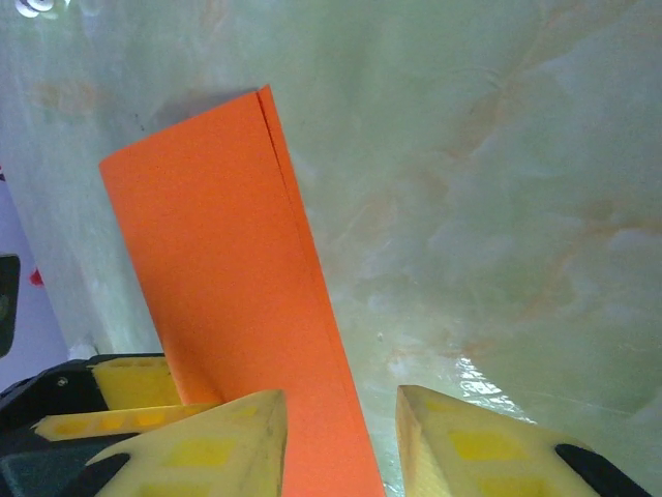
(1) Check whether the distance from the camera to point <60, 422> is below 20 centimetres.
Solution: yep
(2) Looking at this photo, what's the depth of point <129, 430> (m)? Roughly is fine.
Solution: 0.13
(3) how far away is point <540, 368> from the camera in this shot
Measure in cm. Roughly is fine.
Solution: 9
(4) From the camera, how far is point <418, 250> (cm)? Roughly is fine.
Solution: 10
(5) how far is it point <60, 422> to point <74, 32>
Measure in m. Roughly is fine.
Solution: 0.21
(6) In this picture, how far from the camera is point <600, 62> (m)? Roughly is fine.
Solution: 0.06
